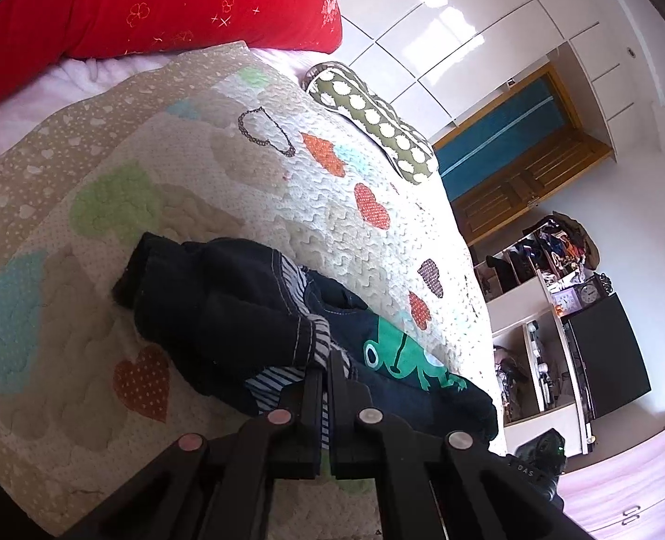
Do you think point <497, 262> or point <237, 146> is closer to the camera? point <237, 146>
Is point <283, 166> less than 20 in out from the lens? yes
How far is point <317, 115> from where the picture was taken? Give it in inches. 20.8 in
